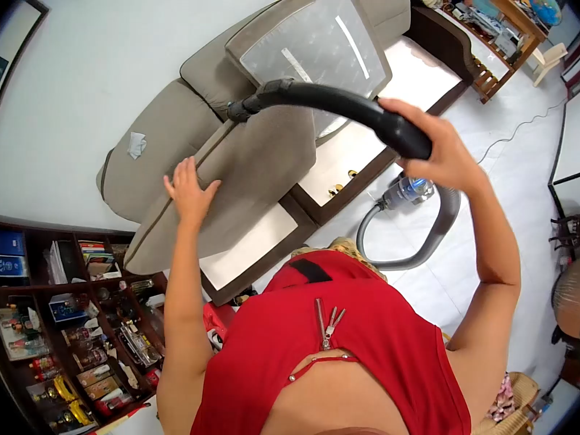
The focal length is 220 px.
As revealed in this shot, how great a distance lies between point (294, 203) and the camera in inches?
49.45

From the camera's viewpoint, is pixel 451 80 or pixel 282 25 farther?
pixel 451 80

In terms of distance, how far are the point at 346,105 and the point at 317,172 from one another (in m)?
1.026

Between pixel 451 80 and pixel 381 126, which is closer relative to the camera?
pixel 381 126

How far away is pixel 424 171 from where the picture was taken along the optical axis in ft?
0.743

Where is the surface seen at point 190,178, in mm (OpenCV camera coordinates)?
(-229, -87, 472)

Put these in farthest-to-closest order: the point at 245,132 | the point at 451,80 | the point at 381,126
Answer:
1. the point at 451,80
2. the point at 245,132
3. the point at 381,126

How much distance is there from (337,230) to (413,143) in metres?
1.134

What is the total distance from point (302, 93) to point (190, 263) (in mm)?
381

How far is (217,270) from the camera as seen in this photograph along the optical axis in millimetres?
1303

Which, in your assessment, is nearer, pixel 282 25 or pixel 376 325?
pixel 376 325

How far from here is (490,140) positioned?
1242 millimetres

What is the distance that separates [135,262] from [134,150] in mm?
630

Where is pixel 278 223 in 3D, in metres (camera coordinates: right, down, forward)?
(-0.064, 0.032, 1.213)

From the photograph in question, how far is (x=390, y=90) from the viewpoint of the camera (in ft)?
3.774

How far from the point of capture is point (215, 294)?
1.261 meters

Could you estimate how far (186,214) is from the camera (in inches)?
17.79

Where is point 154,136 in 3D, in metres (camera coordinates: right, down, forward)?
(-0.660, -0.381, 0.879)

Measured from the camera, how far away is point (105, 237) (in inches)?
49.65

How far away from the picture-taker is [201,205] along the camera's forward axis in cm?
47.8

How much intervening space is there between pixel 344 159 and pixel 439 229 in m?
0.873

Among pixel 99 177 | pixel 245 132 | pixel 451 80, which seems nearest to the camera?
pixel 245 132

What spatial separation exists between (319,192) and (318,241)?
0.296 metres
